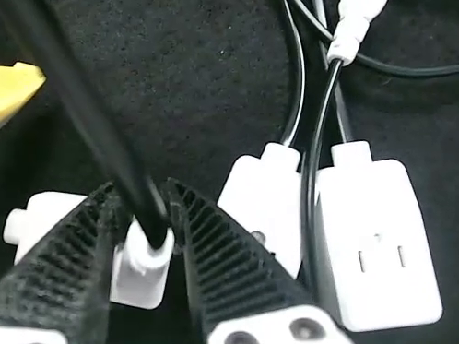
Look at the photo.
One of the white boxy outlet sockets is approximately 34 mm in width.
The physical length of one of the white boxy outlet sockets comes to roughly 59 mm.
From where the picture was taken, the white boxy outlet sockets are about 135 mm away.
